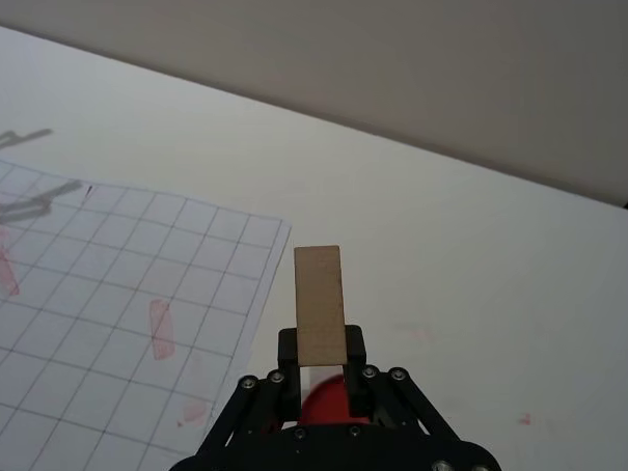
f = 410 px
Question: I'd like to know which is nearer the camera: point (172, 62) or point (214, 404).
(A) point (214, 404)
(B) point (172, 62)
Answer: (A)

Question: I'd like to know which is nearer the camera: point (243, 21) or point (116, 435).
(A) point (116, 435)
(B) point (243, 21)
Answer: (A)

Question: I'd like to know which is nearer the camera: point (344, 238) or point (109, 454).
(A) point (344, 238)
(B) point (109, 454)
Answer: (B)

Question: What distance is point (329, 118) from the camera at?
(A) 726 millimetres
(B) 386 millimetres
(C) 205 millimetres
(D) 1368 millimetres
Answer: (B)

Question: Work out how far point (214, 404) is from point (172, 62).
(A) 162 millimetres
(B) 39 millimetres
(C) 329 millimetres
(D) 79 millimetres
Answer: (C)

